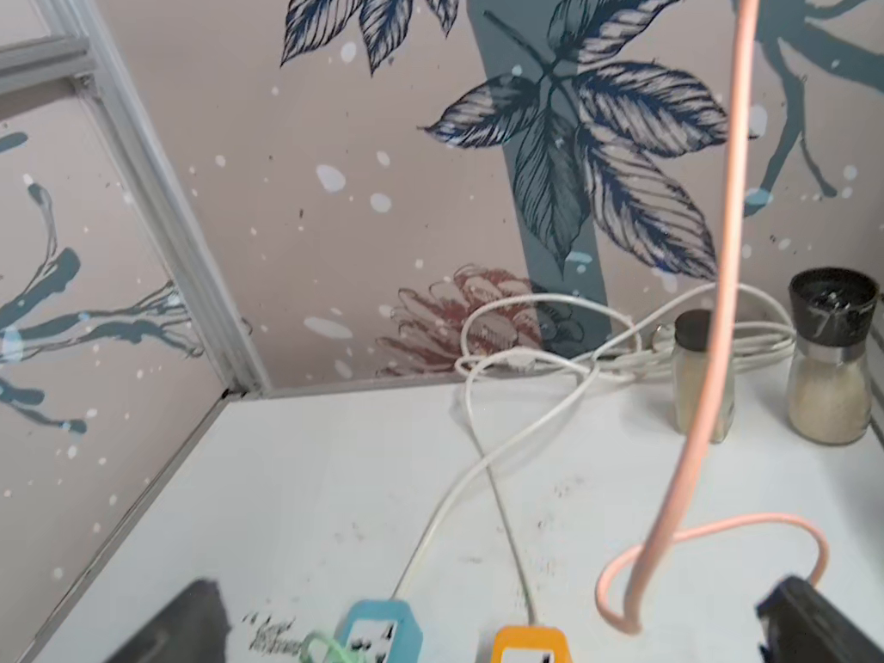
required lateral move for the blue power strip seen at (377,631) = left
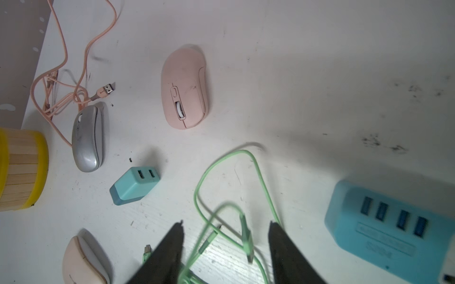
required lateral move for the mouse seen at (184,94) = left
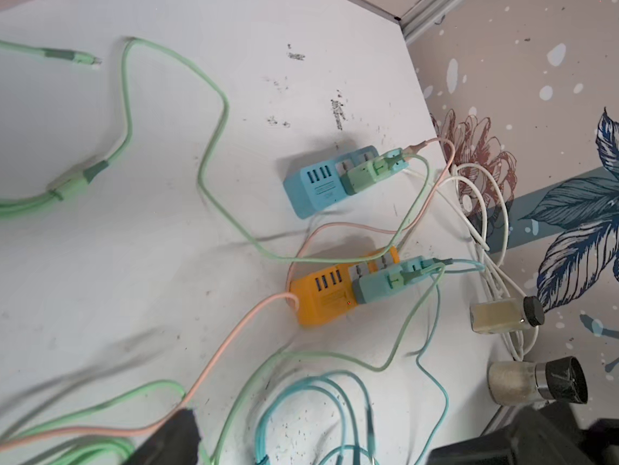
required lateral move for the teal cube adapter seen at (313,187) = left
